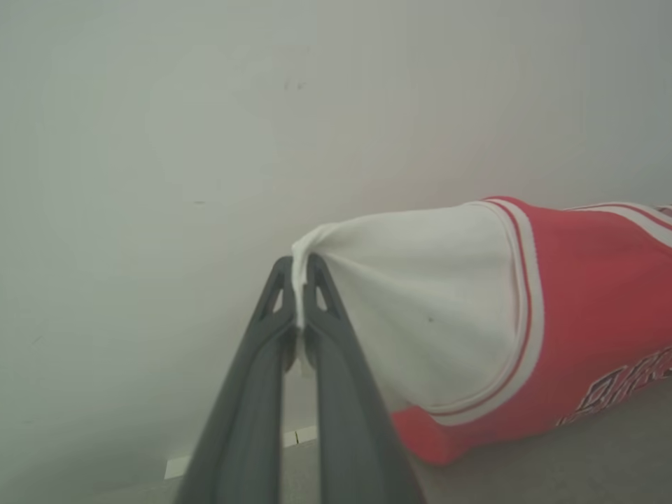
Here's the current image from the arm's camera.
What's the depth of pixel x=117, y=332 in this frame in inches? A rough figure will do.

14 inches

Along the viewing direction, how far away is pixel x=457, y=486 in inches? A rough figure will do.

9 inches

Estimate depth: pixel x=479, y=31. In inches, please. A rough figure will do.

12 inches

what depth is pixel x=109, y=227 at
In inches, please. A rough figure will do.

12 inches

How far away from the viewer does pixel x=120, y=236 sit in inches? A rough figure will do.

12 inches

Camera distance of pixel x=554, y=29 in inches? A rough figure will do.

12 inches

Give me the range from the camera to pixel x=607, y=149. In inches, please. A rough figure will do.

15 inches

